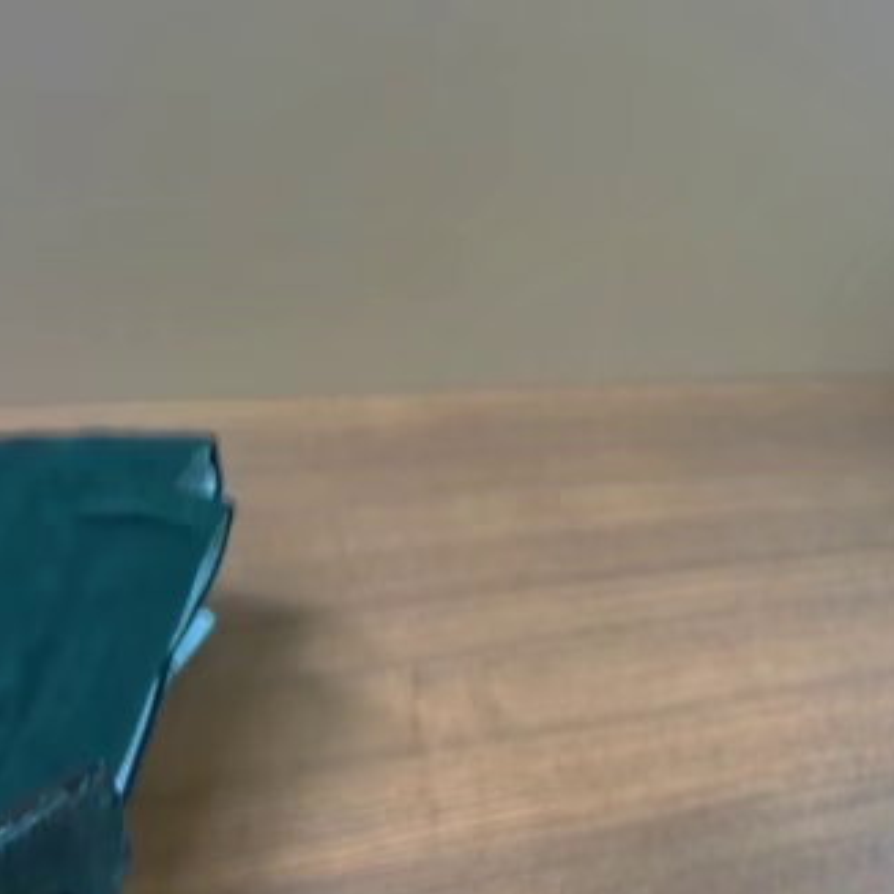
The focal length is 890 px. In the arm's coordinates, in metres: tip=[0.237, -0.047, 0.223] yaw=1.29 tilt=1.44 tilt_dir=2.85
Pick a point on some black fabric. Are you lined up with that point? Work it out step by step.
Black fabric: at (77, 523)
Spot straight below the gripper: below the picture
Error right in the picture ≈ -0.163 m
Error up in the picture ≈ 0.200 m
Picture right, in the arm's axes = (cos(yaw), sin(yaw)) = (cos(1.29), sin(1.29)) = (0.277, 0.961)
Picture up, in the arm's axes = (-sin(yaw), cos(yaw)) = (-0.961, 0.277)
Move = error right × picture right + error up × picture up = -0.163 × (0.277, 0.961) + 0.200 × (-0.961, 0.277) = (-0.237, -0.101) m
Goal = tip + move = (0.237, -0.047) + (-0.237, -0.101) = (0.000, -0.148) m
Distance to move = √((-0.237)² + (-0.101)²) = 0.258 m
Lined up (within 0.02 m)? 0.258 ≥ 0.02, so no
